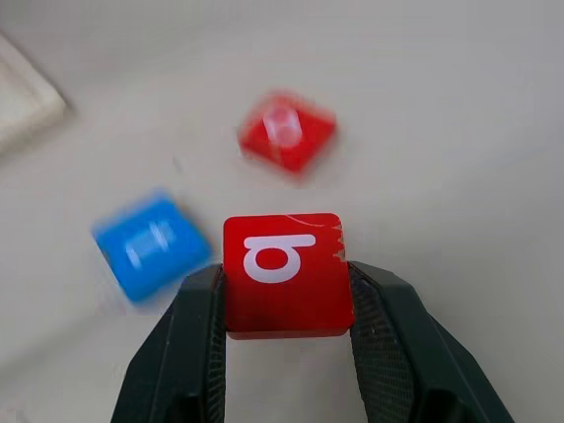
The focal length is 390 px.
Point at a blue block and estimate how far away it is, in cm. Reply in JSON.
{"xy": [150, 246], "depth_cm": 13.2}
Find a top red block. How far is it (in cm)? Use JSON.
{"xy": [286, 130], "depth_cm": 15.2}
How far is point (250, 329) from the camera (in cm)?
9.0
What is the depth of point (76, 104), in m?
0.19
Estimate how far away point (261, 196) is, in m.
0.15
